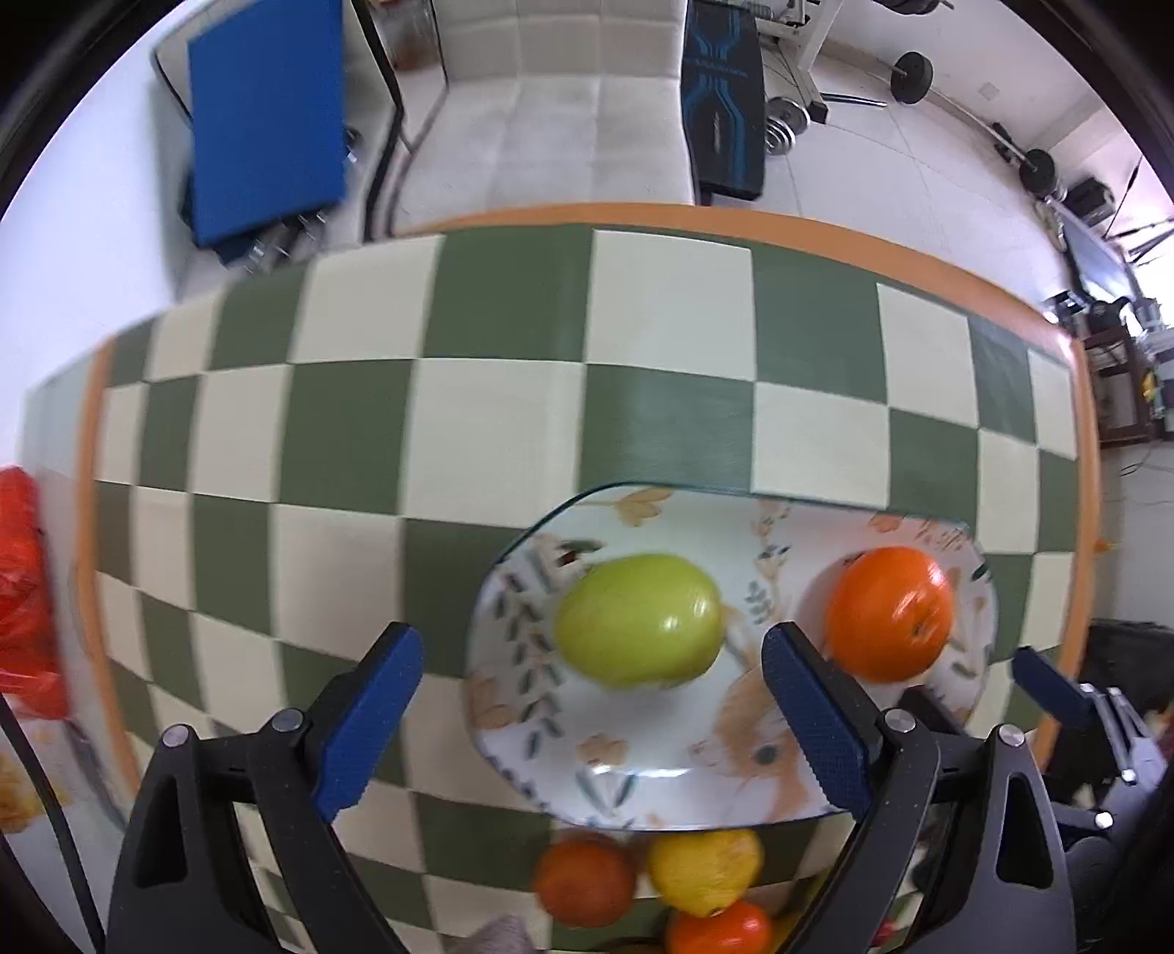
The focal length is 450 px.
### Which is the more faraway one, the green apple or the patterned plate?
Farther: the patterned plate

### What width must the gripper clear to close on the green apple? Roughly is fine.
Approximately 6 centimeters.

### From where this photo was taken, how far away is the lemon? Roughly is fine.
I'd estimate 15 centimeters.

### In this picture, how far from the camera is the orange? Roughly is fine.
It's 15 centimeters away.

